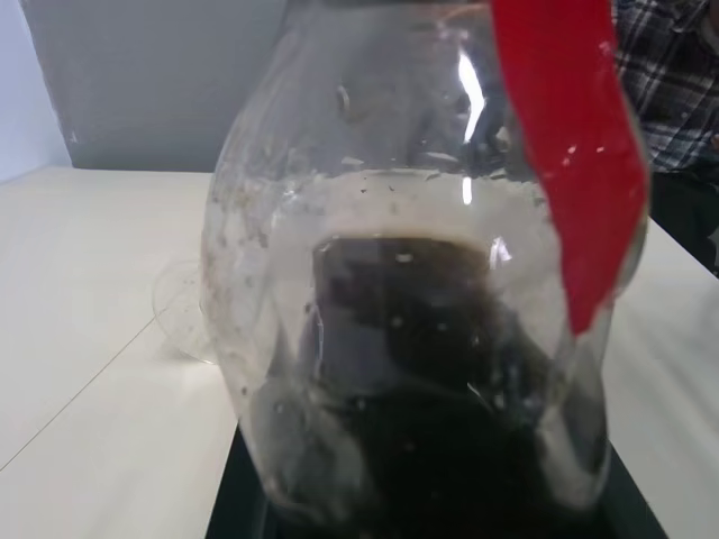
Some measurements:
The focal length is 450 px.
Of the spot at pixel [610, 361] and the spot at pixel [9, 83], the one in front from the camera's view is the spot at pixel [610, 361].
The distance from the camera to the spot at pixel [634, 502] is 6.2 centimetres.
The estimated depth of the spot at pixel [18, 460] from the camera is 21.5 centimetres.
Between the spot at pixel [125, 343] and the spot at pixel [20, 304], the object deeper in the scene is the spot at pixel [20, 304].
In camera coordinates, the spot at pixel [42, 27] has a depth of 63.0 centimetres.
